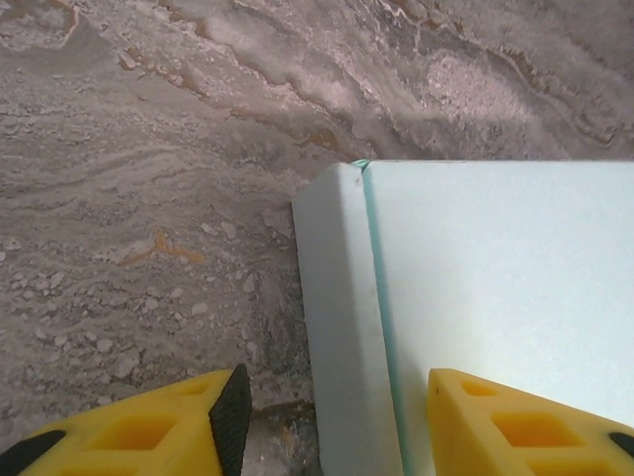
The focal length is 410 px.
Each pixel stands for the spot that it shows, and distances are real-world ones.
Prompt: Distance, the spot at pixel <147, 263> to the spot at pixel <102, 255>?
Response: 0.011 m.

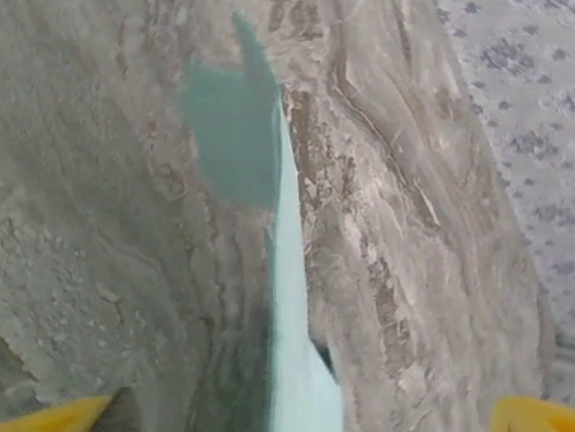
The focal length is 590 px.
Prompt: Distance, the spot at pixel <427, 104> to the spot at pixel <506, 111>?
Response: 0.132 m.

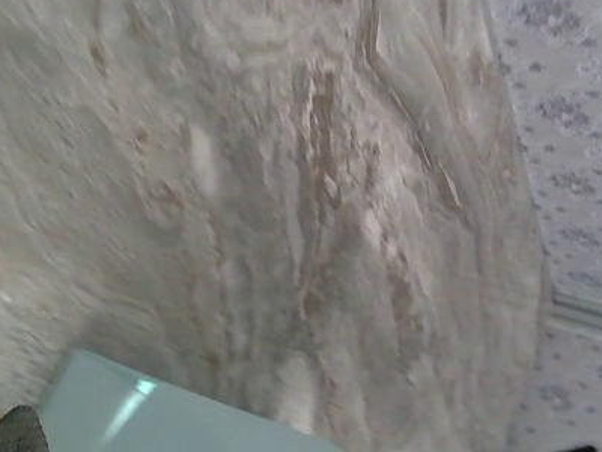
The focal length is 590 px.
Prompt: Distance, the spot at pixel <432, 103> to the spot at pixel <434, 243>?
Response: 0.112 m.

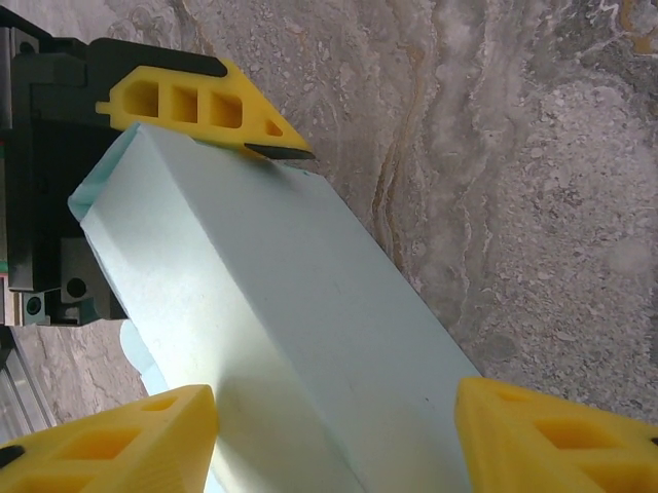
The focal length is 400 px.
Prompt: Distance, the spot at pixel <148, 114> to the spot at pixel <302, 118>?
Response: 0.090 m.

